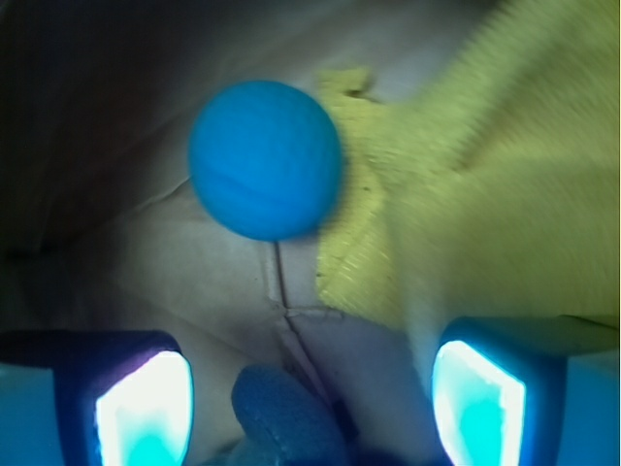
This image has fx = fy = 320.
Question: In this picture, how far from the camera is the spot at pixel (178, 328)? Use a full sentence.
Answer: The spot at pixel (178, 328) appears at a camera distance of 11cm.

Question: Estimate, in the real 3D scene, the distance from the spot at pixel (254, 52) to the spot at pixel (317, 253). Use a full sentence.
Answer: A string stretched from the spot at pixel (254, 52) to the spot at pixel (317, 253) would measure 7cm.

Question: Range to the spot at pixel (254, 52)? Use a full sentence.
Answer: The depth of the spot at pixel (254, 52) is 10cm.

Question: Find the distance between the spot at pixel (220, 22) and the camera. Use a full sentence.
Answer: The camera sees the spot at pixel (220, 22) at a depth of 9cm.

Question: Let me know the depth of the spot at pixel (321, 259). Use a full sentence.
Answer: The camera is separated from the spot at pixel (321, 259) by 10cm.

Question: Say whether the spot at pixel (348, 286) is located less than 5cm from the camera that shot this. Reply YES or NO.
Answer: NO

